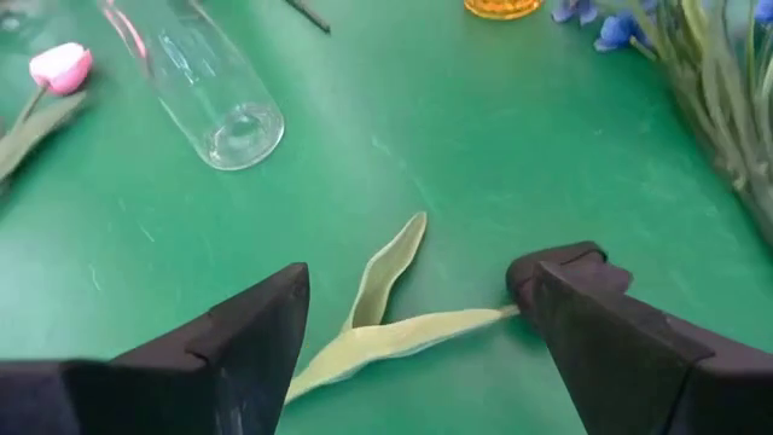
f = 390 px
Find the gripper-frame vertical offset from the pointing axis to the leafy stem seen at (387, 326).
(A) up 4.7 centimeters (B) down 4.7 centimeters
B
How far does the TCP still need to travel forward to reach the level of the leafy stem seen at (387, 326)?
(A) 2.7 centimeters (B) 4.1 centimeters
B
